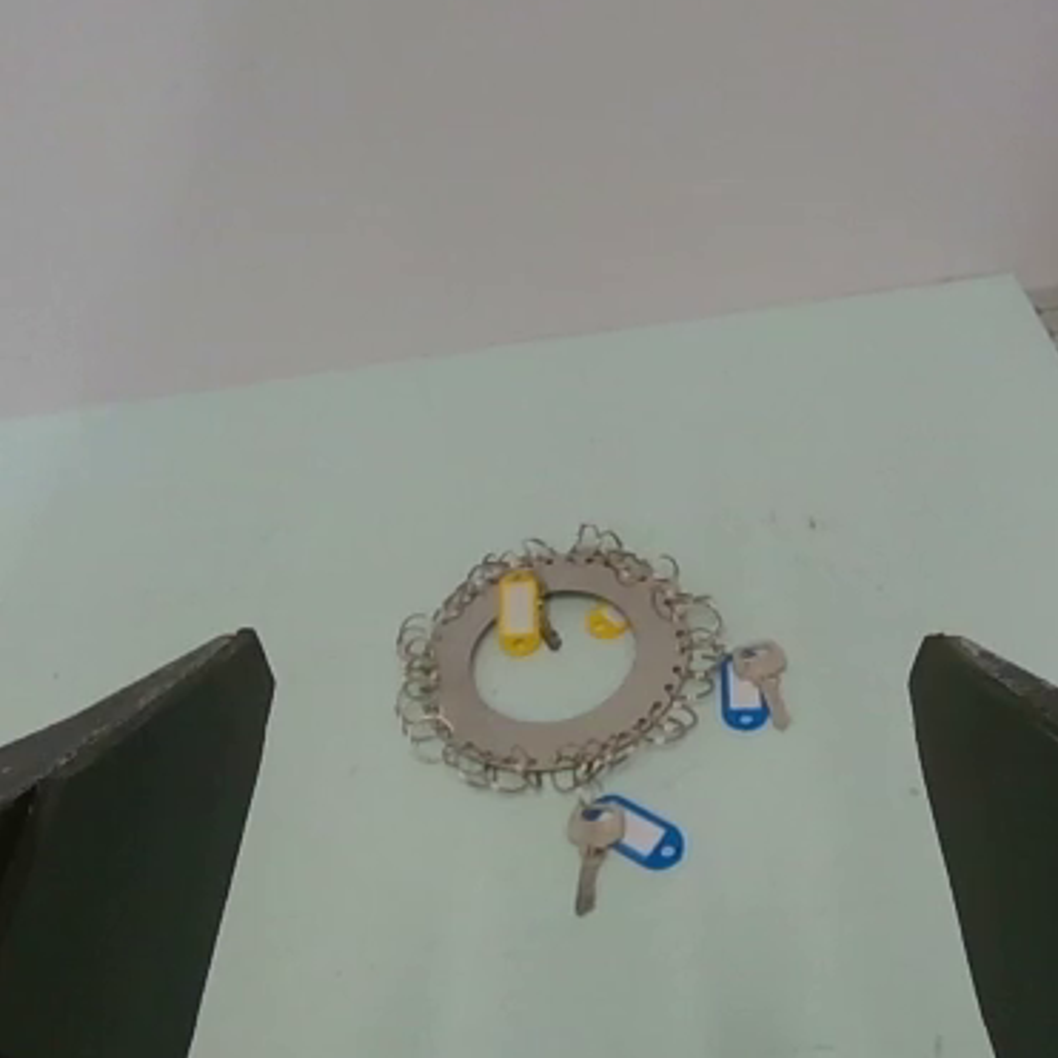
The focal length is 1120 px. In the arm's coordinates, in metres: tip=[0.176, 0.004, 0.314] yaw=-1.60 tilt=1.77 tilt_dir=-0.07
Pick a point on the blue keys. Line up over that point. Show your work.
Blue keys: pixel (628, 839)
Going straight down, the gripper lands: below the picture
Error right in the picture ≈ -0.041 m
Error up in the picture ≈ 0.186 m
Picture right, in the arm's axes = (cos(yaw), sin(yaw)) = (cos(-1.60), sin(-1.60)) = (-0.029, -1.000)
Picture up, in the arm's axes = (-sin(yaw), cos(yaw)) = (1.000, -0.029)
Move = error right · picture right + error up · picture up = -0.041 · (-0.029, -1.000) + 0.186 · (1.000, -0.029) = (0.187, 0.036) m
Goal = tip + move = (0.176, 0.004) + (0.187, 0.036) = (0.363, 0.040) m
Distance to move = √(0.187² + 0.036²) = 0.190 m
Lined up before moving (within 0.02 m)? 0.190 ≥ 0.02, so no
